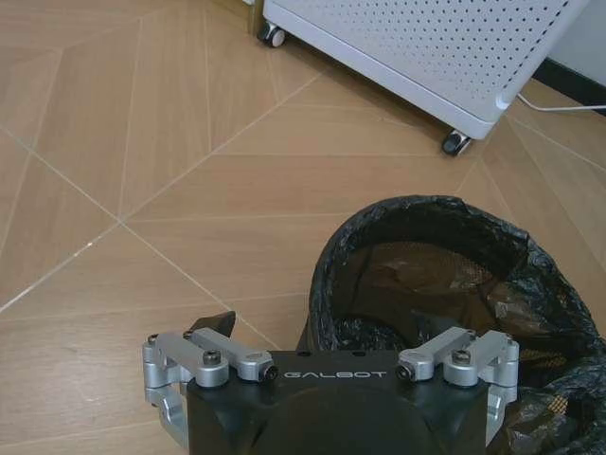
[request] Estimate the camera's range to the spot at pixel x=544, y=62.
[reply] 97.9 centimetres
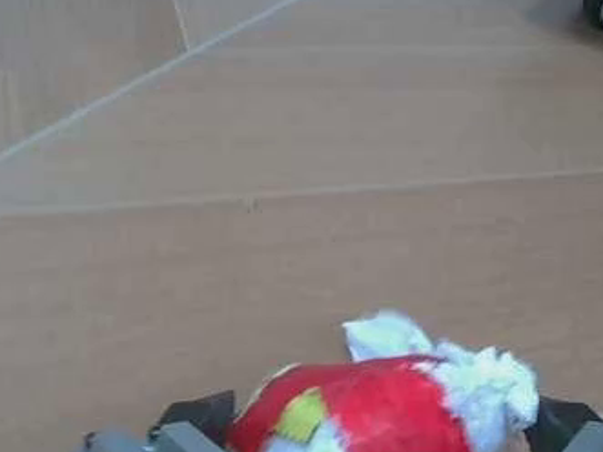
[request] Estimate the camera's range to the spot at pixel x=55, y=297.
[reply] 25.1 centimetres
